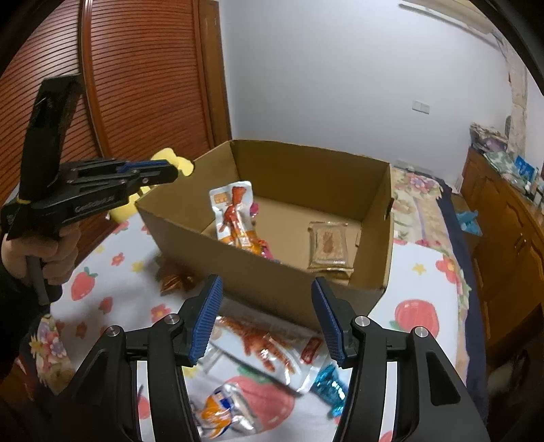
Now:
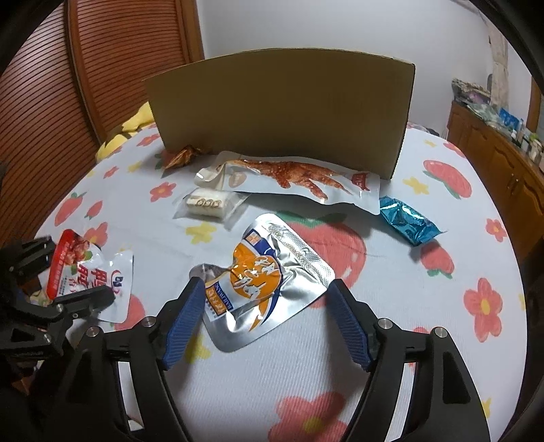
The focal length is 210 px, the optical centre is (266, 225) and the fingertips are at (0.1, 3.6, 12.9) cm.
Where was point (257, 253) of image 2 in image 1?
[220, 405]
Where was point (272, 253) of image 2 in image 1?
[229, 407]
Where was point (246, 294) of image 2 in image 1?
[209, 424]
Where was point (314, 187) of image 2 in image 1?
[267, 360]
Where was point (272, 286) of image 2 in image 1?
[224, 424]
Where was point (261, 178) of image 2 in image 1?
[233, 337]
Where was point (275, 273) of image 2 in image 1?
[227, 419]
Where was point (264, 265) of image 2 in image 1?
[221, 415]
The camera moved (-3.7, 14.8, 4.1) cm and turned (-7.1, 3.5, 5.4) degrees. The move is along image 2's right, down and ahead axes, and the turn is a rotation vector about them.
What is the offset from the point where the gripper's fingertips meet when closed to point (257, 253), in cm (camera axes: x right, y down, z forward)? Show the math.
Same point in image 1: (220, 405)
Lens distortion: too large to triangulate
Depth by eye ≈ 13.2 cm
Right of the camera = (x - centre x) · depth / focal length = (257 - 266) · 13.2 / 210 = -0.6 cm
Down from the camera = (y - centre y) · depth / focal length = (253 - 225) · 13.2 / 210 = 1.8 cm
From the fingertips = (right, down, depth) - fingertips = (-0.6, 1.8, 13.2) - (0.1, 3.6, 12.9) = (-0.7, -1.8, 0.3) cm
Would the fingertips close on that exact spot? maybe
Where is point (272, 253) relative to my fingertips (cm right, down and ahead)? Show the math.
Same point in image 1: (229, 407)
Lens distortion: too large to triangulate
Depth by eye ≈ 13.1 cm
Right of the camera = (x - centre x) · depth / focal length = (272 - 266) · 13.1 / 210 = 0.4 cm
Down from the camera = (y - centre y) · depth / focal length = (253 - 225) · 13.1 / 210 = 1.7 cm
From the fingertips = (right, down, depth) - fingertips = (0.4, 1.7, 13.1) - (0.1, 3.6, 12.9) = (0.3, -1.9, 0.2) cm
Would the fingertips close on that exact spot? maybe
